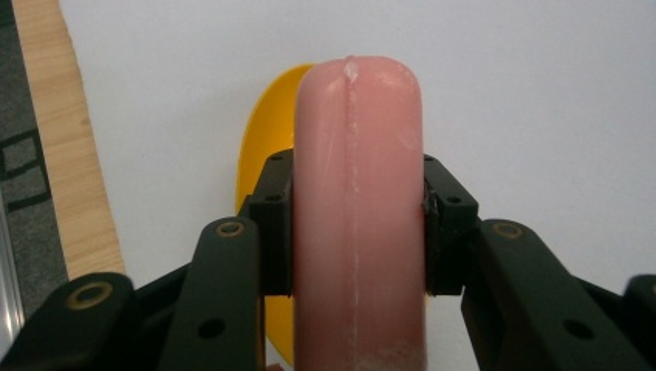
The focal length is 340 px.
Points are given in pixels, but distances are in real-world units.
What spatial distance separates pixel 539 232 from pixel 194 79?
21.7 centimetres

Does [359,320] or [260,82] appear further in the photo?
[260,82]

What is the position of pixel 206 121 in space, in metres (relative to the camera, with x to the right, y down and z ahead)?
(-0.071, -0.038, 0.196)

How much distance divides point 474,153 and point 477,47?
2.77 inches

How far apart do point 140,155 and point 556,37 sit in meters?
0.264

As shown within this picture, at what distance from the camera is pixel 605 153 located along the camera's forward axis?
194mm

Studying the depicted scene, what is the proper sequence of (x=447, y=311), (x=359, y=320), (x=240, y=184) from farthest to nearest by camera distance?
(x=447, y=311) → (x=240, y=184) → (x=359, y=320)

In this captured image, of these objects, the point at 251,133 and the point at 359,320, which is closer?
the point at 359,320

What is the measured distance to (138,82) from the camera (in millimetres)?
200

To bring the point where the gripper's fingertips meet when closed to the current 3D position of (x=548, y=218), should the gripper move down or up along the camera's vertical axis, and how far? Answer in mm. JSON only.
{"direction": "down", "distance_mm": 23}

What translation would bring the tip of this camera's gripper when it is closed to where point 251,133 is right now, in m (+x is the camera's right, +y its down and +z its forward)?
(-0.036, -0.016, 0.028)

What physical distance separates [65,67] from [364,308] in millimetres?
259

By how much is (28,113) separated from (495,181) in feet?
4.136

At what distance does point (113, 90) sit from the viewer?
19.8 cm

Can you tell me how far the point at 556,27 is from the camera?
0.213 meters

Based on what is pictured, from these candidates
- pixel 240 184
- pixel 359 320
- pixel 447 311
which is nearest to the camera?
pixel 359 320

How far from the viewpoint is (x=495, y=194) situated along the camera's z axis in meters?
0.188

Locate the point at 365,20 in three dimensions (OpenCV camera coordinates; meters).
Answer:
(0.024, -0.104, 0.211)

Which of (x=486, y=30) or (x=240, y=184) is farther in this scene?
(x=486, y=30)

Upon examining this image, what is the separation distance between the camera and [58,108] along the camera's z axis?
8.45 inches

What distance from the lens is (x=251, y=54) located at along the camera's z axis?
20.5cm

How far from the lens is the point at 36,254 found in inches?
34.62

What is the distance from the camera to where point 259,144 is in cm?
14.1

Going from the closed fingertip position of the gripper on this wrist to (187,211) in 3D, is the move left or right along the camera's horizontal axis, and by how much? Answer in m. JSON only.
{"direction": "left", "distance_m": 0.082}

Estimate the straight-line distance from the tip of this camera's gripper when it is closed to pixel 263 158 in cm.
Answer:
4.9

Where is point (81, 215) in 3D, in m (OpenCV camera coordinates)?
(-0.149, 0.018, 0.201)

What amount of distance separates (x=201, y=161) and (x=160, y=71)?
63 millimetres
